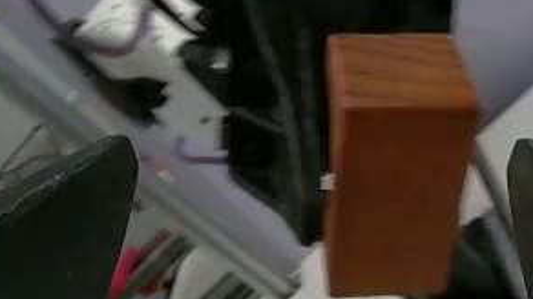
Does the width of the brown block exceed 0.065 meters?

Nope.

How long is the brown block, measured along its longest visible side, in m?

Roughly 0.066 meters.

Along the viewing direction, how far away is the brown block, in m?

Roughly 0.150 meters.

